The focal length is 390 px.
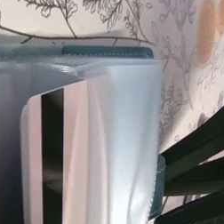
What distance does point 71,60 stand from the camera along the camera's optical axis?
107 millimetres

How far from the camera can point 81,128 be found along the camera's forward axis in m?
0.098

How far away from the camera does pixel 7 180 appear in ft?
0.291

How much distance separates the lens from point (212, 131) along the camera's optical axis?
0.161 meters

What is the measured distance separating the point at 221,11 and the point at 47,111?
0.212m

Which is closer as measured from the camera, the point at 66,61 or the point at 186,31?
the point at 66,61

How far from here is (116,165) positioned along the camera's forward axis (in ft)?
0.385

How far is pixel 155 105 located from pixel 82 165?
0.157ft

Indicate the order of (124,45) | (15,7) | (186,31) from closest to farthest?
(15,7), (124,45), (186,31)

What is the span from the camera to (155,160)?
0.142 m

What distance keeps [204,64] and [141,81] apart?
5.12 inches

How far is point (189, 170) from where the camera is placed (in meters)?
0.179

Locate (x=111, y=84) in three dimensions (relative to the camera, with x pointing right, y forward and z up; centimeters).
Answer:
(-0.1, 11.1, 0.7)

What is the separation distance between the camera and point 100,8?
0.410ft

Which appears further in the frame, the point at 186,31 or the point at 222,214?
the point at 186,31

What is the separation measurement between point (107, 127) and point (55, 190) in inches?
1.09

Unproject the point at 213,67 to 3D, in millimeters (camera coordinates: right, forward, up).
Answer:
(64, 267, 28)
